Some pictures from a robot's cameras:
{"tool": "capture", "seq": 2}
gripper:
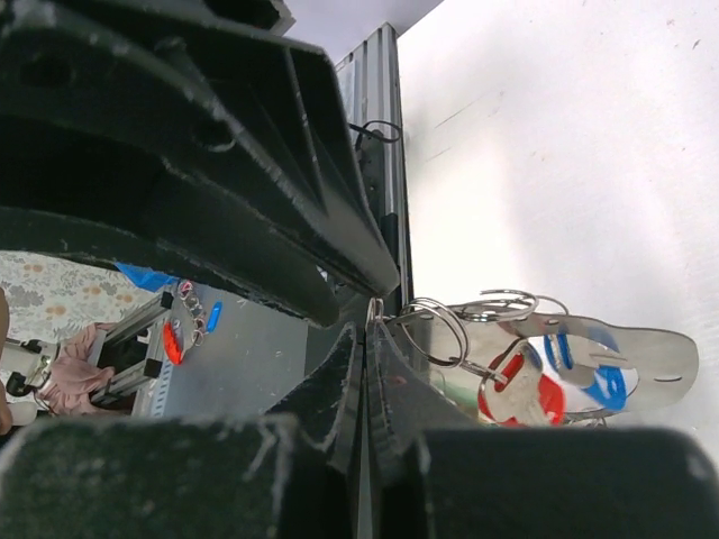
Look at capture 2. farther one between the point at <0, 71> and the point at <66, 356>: point at <66, 356>
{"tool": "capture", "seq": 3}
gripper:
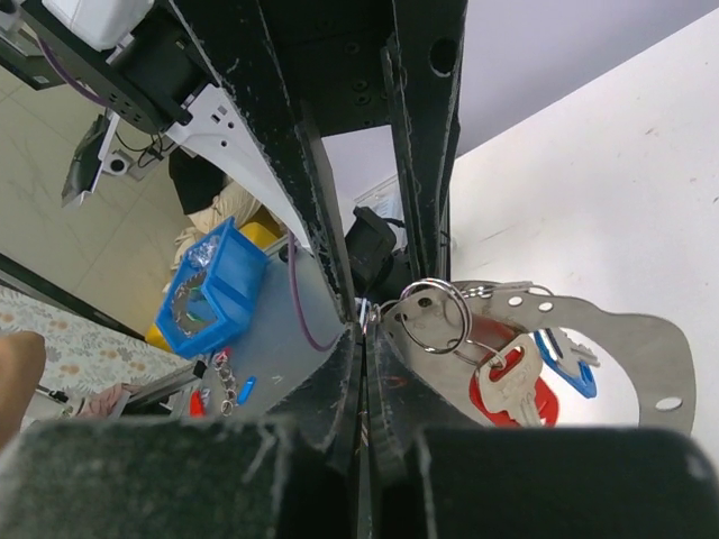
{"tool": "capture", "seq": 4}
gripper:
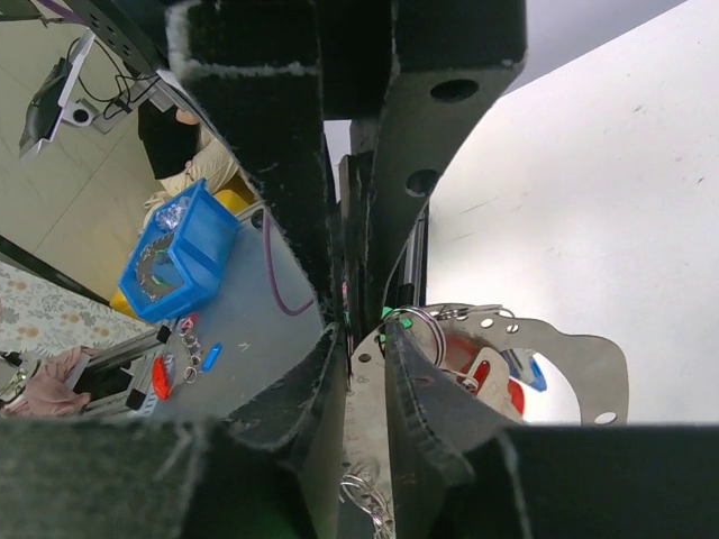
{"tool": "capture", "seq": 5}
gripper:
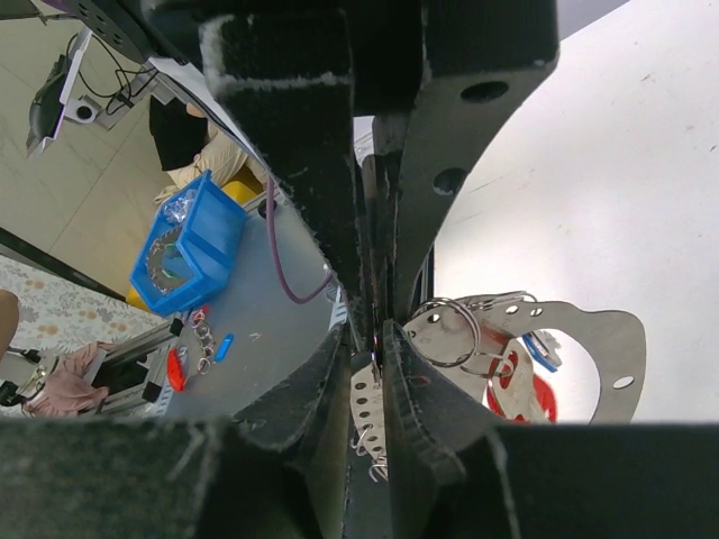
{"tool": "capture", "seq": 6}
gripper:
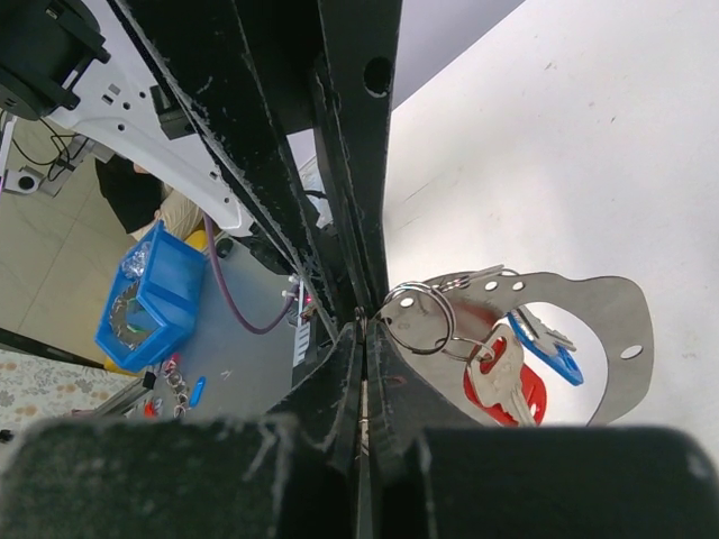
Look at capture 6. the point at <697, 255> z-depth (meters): 0.316
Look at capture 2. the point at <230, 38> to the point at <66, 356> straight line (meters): 1.012
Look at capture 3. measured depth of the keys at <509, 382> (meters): 0.157
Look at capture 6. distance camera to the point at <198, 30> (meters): 0.099
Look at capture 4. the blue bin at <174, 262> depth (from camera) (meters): 0.818
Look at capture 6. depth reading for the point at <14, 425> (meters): 2.130
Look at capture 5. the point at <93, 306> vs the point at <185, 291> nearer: point at <185, 291>
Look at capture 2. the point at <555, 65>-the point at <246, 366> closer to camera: point at <555, 65>
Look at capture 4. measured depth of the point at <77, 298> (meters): 2.417
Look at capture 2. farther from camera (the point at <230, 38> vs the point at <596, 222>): point at <596, 222>
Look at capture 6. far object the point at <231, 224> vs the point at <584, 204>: point at <231, 224>
